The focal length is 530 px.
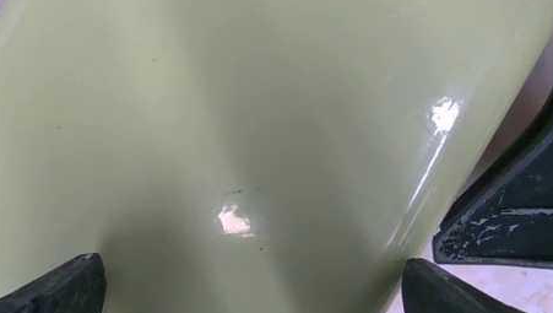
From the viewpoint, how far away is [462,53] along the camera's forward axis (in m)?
0.148

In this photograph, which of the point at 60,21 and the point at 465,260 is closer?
the point at 60,21

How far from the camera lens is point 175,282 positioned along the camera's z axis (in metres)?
0.146

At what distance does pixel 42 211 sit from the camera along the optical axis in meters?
0.147

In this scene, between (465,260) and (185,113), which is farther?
(465,260)

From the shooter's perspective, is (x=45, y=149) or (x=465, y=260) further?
(x=465, y=260)

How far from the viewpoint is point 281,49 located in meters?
0.149

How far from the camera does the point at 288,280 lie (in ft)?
0.478

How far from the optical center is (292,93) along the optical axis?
0.148 metres

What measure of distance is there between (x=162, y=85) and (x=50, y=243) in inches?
2.17

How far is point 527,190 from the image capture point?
0.223 m

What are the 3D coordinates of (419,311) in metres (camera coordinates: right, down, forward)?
(0.036, 0.039, 0.133)

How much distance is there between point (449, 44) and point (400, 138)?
0.028 meters

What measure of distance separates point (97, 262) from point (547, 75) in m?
0.287

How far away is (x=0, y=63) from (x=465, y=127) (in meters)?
0.132

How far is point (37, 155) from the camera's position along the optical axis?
148 mm

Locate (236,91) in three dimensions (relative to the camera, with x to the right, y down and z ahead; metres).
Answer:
(-0.011, -0.018, 0.149)

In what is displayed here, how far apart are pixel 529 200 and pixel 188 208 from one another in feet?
0.494

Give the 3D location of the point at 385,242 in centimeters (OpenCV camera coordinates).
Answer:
(3.0, 2.4, 14.5)

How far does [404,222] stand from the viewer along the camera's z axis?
0.146 meters

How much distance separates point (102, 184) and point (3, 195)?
2.9 centimetres
